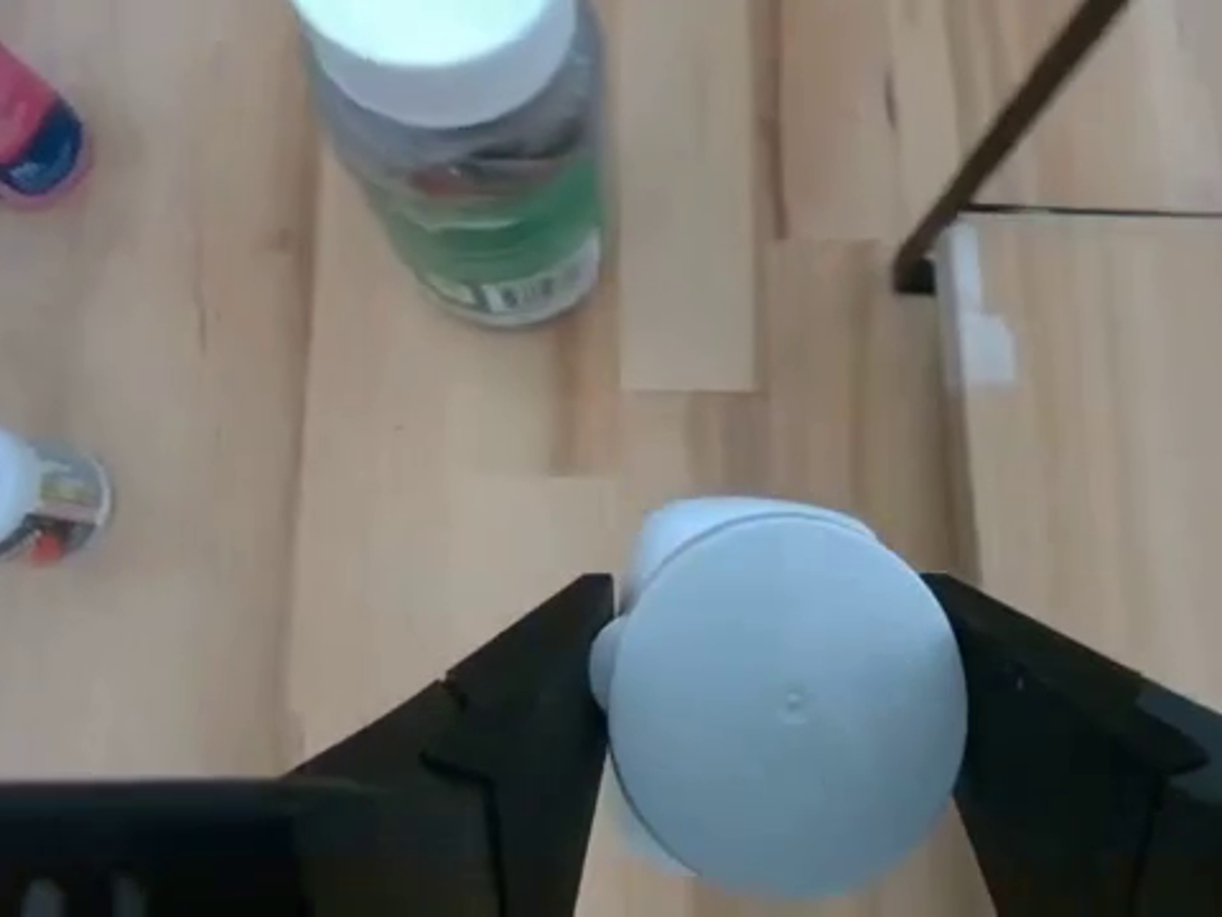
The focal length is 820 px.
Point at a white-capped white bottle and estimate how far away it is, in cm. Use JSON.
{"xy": [780, 701], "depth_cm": 8.4}
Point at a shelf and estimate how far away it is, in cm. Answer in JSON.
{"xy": [1213, 459], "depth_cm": 21.3}
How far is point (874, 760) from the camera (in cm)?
8.4
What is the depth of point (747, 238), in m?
0.263
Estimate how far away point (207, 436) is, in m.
0.238
